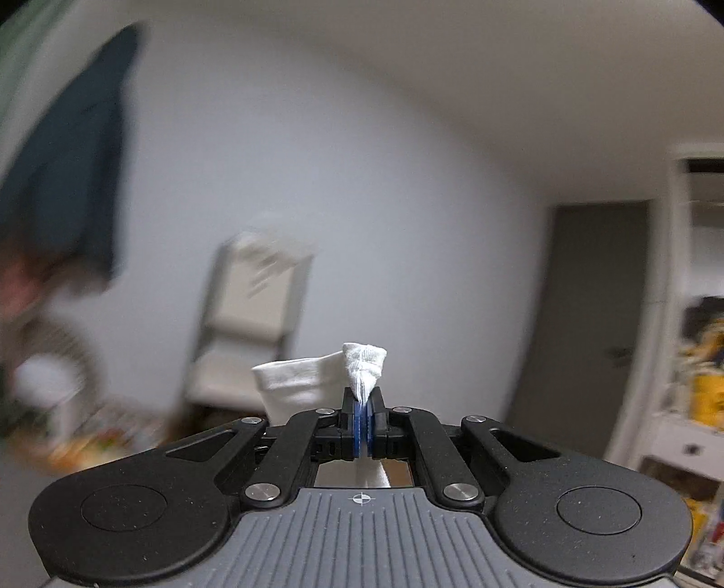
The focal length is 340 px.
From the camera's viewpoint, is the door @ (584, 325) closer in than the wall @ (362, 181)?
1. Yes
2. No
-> 2.
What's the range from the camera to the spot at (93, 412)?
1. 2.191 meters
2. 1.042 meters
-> 2.
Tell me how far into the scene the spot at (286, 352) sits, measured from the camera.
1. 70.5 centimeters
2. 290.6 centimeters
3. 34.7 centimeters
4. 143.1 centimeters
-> 4.
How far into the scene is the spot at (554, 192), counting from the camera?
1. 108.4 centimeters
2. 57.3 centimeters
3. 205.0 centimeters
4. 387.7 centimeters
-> 3.
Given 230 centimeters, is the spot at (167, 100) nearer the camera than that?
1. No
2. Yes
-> 2.
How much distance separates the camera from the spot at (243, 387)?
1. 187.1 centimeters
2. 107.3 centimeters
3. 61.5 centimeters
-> 2.
